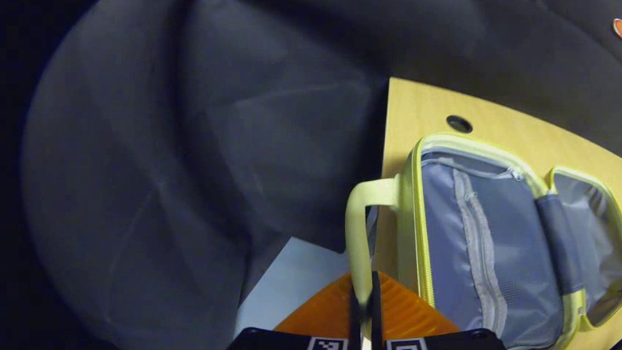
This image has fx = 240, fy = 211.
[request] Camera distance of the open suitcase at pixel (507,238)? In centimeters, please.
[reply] about 16.2 cm
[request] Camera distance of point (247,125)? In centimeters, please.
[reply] about 49.8 cm
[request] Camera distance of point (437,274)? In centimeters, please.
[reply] about 15.1 cm
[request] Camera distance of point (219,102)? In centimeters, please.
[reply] about 44.0 cm
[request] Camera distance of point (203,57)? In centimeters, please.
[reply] about 36.1 cm
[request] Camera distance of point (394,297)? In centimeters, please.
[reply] about 9.8 cm
